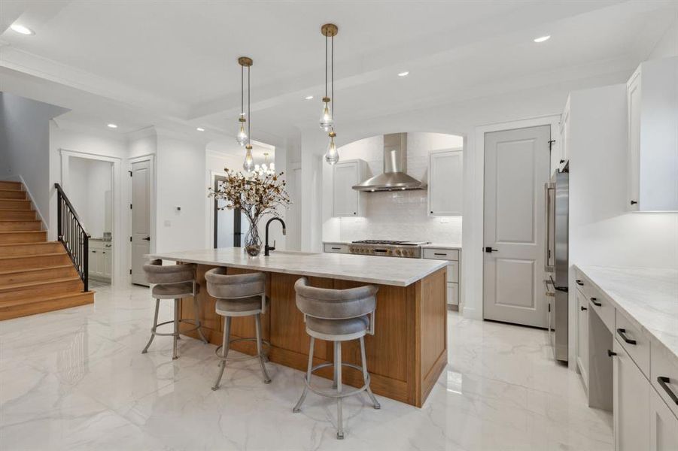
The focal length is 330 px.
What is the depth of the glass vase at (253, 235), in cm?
316.6
